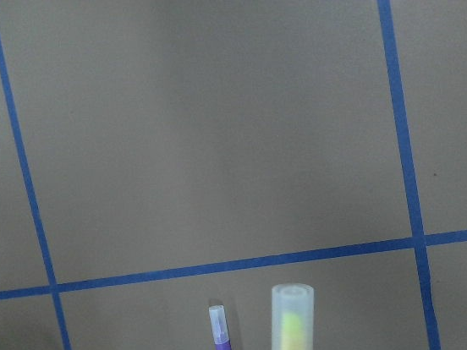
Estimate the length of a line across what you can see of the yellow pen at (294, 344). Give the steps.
True span: about 1.6 cm
Edges: (271, 344), (312, 344)
Span in pixels = 312 - 271 = 41 px
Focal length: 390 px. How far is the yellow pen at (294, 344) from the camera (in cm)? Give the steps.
Distance from the camera = focal length * true span / span in pixels = 390 * 1.6 / 41 = 15.2 cm
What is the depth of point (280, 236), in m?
0.379
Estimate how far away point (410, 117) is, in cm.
34.0
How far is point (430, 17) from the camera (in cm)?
32.8
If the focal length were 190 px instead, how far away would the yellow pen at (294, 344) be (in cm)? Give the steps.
Distance from the camera = focal length * true span / span in pixels = 190 * 1.6 / 41 = 7.4 cm
